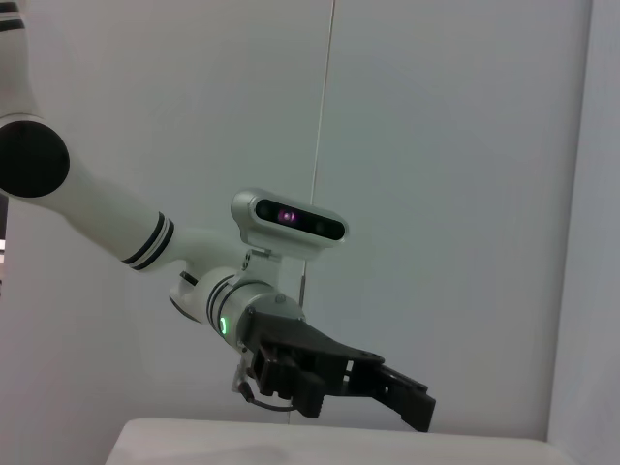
From the camera, how far is pixel (503, 265)?
32.0 inches
From the camera, how far is pixel (189, 408)?
29.2 inches
At what distance from the camera does pixel (330, 398) appear?
30.6 inches
What distance is pixel (108, 173) from the camera at?
28.0 inches
Say the depth of pixel (373, 130).
30.4 inches
